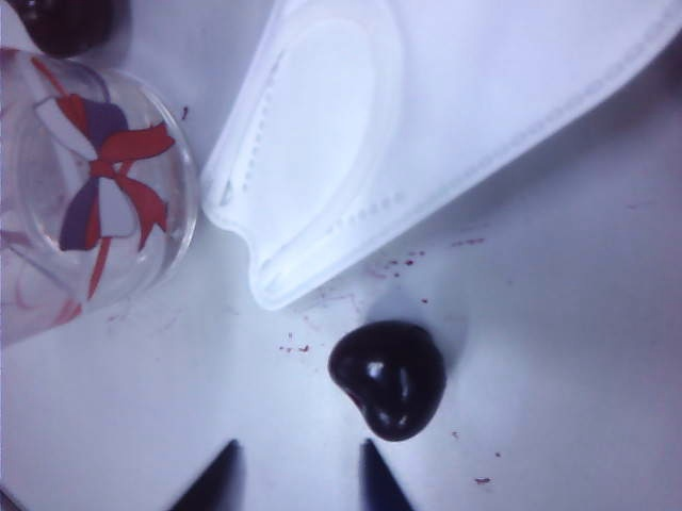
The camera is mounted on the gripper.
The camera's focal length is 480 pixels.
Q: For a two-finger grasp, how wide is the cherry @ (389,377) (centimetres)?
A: Approximately 2.5 cm.
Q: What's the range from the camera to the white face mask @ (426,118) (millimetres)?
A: Maybe 100 mm.
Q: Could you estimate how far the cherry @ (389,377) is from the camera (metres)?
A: 0.118 m or so.
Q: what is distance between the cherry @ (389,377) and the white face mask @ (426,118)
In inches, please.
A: Approximately 2.4 in.
